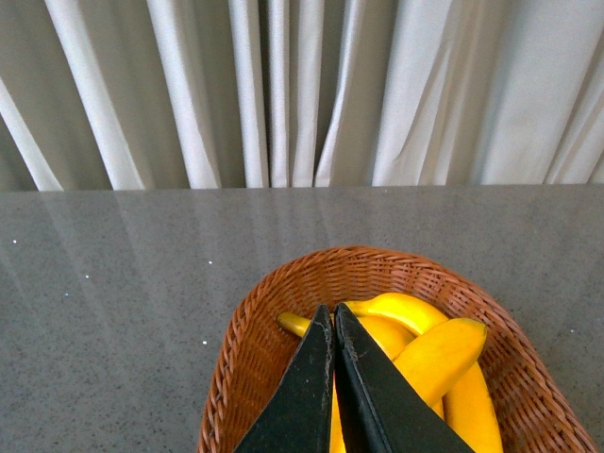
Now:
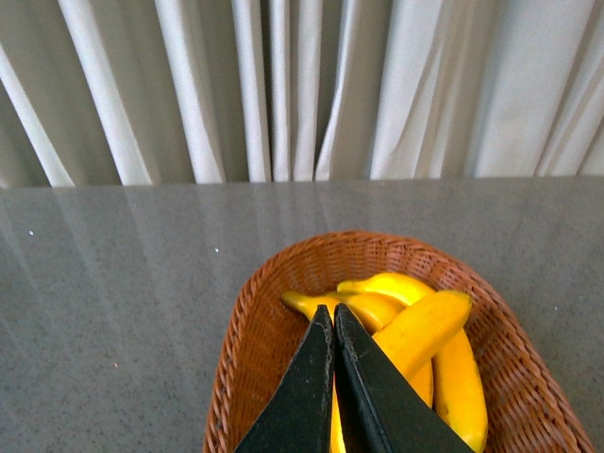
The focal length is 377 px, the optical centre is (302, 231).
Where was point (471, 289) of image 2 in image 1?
[483, 313]
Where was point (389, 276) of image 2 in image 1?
[394, 297]
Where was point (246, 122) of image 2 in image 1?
[243, 125]
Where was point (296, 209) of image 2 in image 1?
[295, 217]
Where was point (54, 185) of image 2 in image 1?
[41, 189]
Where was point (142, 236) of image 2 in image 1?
[131, 246]
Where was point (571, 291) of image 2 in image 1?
[588, 311]
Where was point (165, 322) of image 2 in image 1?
[153, 343]
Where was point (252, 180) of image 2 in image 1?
[249, 186]
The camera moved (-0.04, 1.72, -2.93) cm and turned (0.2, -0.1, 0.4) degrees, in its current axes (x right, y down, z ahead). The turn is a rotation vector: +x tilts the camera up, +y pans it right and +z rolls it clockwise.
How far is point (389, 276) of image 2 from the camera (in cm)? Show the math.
In image 1: (394, 297)
Lens distortion: small
With the camera's turn undone = (394, 297) rotated by (-0.2, 0.1, -0.4) degrees = (395, 298)
Parallax in y = 298 - 276 = 22 px
Pixels from centre = 298 - 231 = 67 px
Depth = (focal length · move down - pixels from centre · move ahead) / parallax = (377 · 1.72 - 67 · (-2.93)) / 22 = (648.44 - (-196.31)) / 22 = 844.75 / 22 = 38.4 cm
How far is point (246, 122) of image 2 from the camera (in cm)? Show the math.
In image 1: (243, 125)
Lens distortion: small
With the camera's turn undone = (243, 125) rotated by (-0.2, 0.1, -0.4) degrees = (243, 127)
Parallax in y = 127 - 122 = 5 px, too small to triangulate
Depth ≈ 62.7 cm
